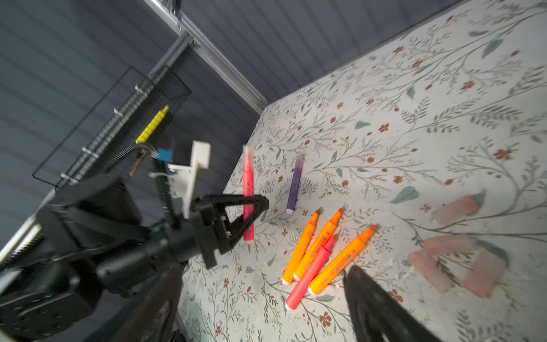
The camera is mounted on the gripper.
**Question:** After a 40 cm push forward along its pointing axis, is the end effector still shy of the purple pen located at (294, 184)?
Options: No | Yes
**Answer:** No

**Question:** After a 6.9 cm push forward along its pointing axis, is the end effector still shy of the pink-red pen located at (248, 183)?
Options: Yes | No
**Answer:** Yes

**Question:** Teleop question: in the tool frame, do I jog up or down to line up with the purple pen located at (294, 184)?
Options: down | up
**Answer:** down

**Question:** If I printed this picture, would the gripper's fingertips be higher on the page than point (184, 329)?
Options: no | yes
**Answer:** yes

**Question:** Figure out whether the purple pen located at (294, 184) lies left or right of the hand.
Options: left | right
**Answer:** right

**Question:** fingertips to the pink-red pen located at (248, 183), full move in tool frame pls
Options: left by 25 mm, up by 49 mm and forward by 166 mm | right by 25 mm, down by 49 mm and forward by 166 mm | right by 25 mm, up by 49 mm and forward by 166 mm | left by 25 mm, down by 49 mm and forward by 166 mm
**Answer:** left by 25 mm, down by 49 mm and forward by 166 mm

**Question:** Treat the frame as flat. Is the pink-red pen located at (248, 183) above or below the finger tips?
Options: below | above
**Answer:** above

